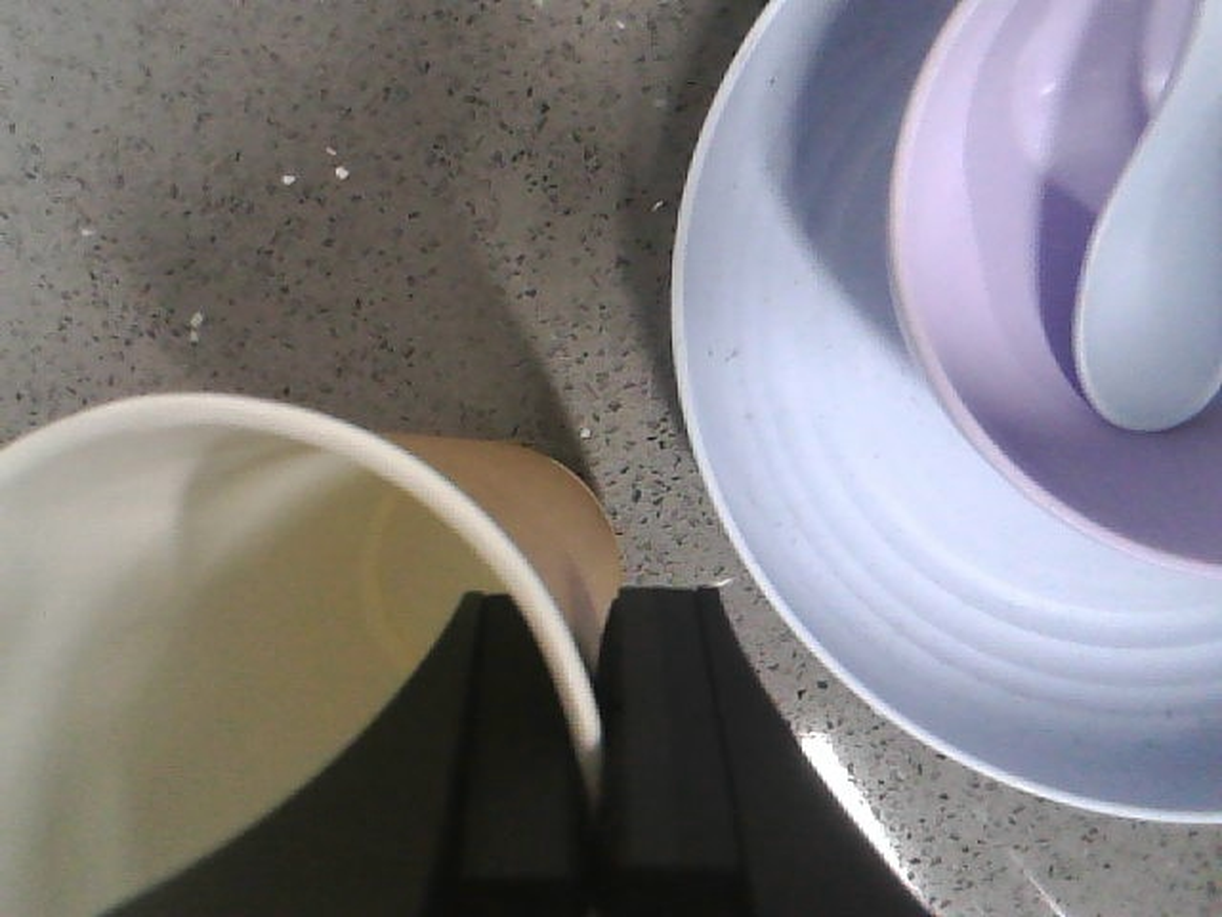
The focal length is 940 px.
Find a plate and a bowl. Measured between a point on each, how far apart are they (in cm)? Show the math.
Plate: at (1051, 658), depth ≈ 22.7 cm
Bowl: at (1033, 104), depth ≈ 21.3 cm
Difference in the image plane ≈ 12.8 cm
Depth difference = 22.7 - 21.3 = 1.4 cm
Distance = sqrt(difference in the image plane^2 + depth difference^2) = sqrt(12.8^2 + 1.4^2) = 12.9 cm
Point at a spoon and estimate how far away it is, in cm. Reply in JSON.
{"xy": [1148, 310], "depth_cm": 21.3}
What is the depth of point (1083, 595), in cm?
22.8
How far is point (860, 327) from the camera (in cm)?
22.8
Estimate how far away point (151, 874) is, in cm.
12.6
